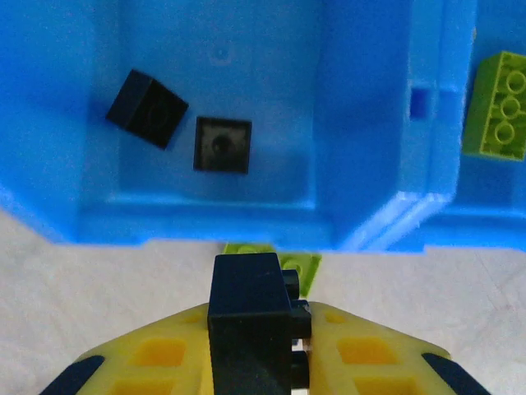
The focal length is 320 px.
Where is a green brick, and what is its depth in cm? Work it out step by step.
Position in the image: (496, 123)
Edge pixels: (494, 56), (494, 158)
Size in the image = 158 − 56 = 102 px
True size ≈ 6.5 cm
Depth = focal length × true size ÷ size in the image = 320 × 6.5 ÷ 102 = 20.4 cm
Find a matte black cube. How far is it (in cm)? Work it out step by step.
Position in the image: (145, 109)
Edge pixels: (119, 93), (177, 124)
Size in the image = √((177 − 119)² + (124 − 93)²) = 66 px
True size ≈ 3.5 cm
Depth = focal length × true size ÷ size in the image = 320 × 3.5 ÷ 66 = 17.0 cm
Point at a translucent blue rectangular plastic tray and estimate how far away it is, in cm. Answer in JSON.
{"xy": [349, 88], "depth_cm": 15.6}
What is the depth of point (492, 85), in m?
0.202
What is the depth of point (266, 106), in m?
0.208
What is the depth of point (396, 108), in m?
0.112
